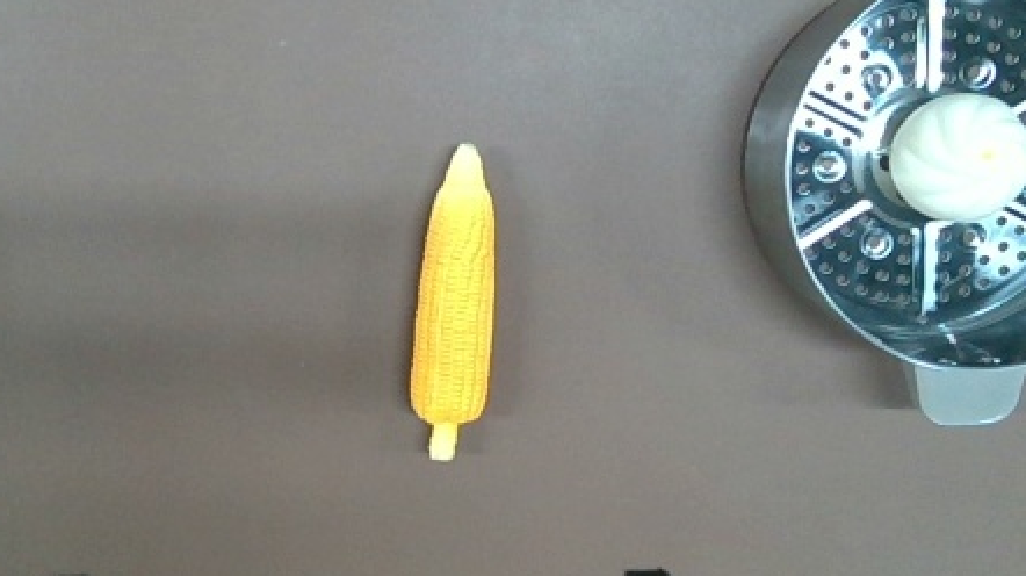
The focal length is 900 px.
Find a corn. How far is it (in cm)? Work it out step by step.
Pixel: (453, 307)
Opposite edges: (443, 459), (469, 144)
Apparent size = √((469 - 443)² + (459 - 144)²) = 316 px
Real size ≈ 20.9 cm
Distance = focal length · real size / apparent size = 900 · 20.9 / 316 = 59.5 cm
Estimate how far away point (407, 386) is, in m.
0.621
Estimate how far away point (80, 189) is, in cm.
60.8
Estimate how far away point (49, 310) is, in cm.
62.3
